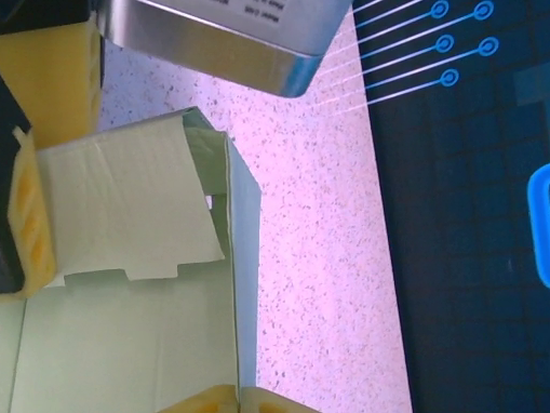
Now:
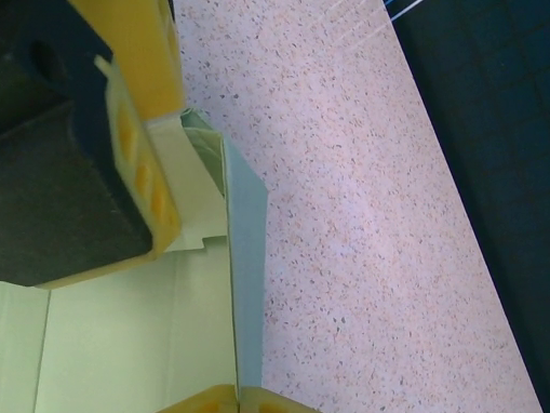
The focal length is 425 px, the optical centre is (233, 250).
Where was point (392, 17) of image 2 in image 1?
[369, 102]
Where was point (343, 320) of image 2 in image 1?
[283, 374]
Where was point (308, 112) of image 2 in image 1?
[289, 170]
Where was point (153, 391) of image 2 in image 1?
out of view
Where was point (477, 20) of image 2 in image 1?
[437, 126]
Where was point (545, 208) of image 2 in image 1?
[459, 301]
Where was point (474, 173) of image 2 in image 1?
[408, 257]
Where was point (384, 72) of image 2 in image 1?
[354, 149]
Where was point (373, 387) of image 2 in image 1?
out of view
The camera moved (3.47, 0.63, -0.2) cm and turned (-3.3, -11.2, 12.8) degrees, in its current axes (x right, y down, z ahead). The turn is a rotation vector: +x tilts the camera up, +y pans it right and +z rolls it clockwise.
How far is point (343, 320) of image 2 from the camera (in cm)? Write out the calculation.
Same point in image 1: (283, 374)
Lens distortion: small
With the camera's turn undone = (283, 374) rotated by (3.3, 11.2, -12.8) degrees = (393, 329)
Disparity in x = 393 − 343 = 50 px
Pixels from centre = 393 − 233 = 160 px
Depth = (focal length × move right − pixels from centre × move ahead) ÷ disparity = (425 × 3.47 − 160 × (-0.2)) ÷ 50 = (1474.75 − (-32)) ÷ 50 = 1506.75 ÷ 50 = 30.1 cm
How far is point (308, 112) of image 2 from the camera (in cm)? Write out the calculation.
Same point in image 1: (289, 170)
Lens distortion: small
With the camera's turn undone = (289, 170) rotated by (3.3, 11.2, -12.8) degrees = (354, 120)
Disparity in x = 354 − 308 = 46 px
Pixels from centre = 354 − 233 = 121 px
Depth = (focal length × move right − pixels from centre × move ahead) ÷ disparity = (425 × 3.47 − 121 × (-0.2)) ÷ 46 = (1474.75 − (-24.2)) ÷ 46 = 1498.95 ÷ 46 = 32.6 cm
